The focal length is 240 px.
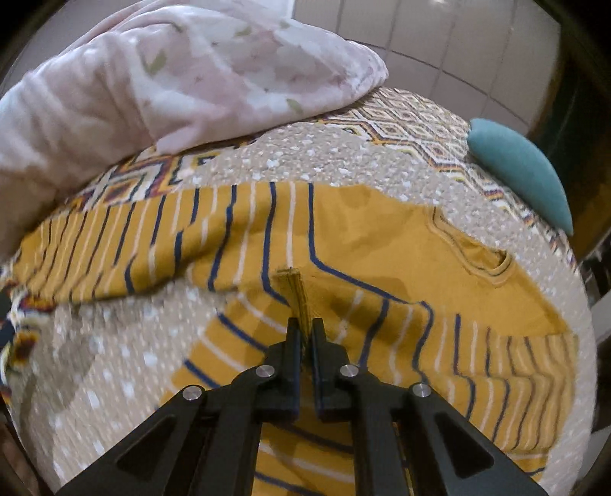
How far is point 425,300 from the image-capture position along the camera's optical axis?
0.607 ft

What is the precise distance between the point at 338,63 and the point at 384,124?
193 millimetres

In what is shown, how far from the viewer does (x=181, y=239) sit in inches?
6.29

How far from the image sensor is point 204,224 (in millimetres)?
172

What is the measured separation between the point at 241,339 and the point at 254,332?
0.010 metres

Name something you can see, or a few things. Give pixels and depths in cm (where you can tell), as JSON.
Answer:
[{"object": "shirt", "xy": [382, 248], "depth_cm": 21.5}, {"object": "bedspread", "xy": [126, 382], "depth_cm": 12.1}, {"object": "cushion", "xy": [523, 172]}, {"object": "duvet", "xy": [172, 88], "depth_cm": 21.7}]

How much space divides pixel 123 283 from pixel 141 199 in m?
0.152

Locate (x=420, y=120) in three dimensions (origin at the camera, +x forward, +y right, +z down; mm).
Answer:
(592, 390, -467)

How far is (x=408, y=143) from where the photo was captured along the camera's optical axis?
0.428 meters

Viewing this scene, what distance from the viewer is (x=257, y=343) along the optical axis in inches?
5.97

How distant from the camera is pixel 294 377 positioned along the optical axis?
76 millimetres

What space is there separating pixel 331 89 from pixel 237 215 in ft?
1.404

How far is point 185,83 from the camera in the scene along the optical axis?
224 mm

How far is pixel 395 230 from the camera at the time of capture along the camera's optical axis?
0.751ft

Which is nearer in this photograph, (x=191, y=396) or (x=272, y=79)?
(x=191, y=396)

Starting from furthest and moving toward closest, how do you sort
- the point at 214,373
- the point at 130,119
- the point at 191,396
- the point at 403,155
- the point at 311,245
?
the point at 403,155 > the point at 130,119 > the point at 311,245 > the point at 214,373 > the point at 191,396

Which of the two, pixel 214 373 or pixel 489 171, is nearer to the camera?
pixel 214 373

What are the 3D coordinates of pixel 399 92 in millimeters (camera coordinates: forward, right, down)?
(821, 465, -807)
